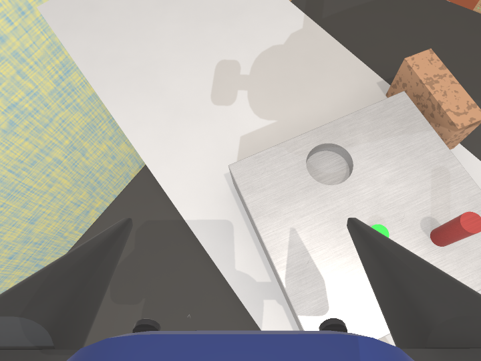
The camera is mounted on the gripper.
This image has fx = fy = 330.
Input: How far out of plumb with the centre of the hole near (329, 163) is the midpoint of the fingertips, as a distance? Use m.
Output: 0.080
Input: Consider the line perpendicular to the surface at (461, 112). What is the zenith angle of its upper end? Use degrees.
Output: 0
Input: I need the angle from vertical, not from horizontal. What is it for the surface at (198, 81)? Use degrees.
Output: 90
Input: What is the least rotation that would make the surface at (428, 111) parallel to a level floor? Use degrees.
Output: 90
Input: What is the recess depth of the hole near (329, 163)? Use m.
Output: 0.011
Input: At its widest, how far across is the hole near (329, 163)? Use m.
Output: 0.030
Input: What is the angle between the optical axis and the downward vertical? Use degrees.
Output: 23
